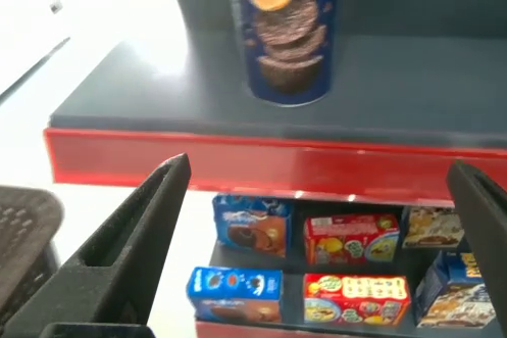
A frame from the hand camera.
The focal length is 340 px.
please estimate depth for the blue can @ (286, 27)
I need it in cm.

It's roughly 20.0 cm from the lens.

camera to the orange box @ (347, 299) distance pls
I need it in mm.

Around 477 mm.

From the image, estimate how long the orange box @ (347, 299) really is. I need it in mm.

Somewhere around 152 mm.

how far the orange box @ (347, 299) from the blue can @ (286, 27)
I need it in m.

approx 0.387 m

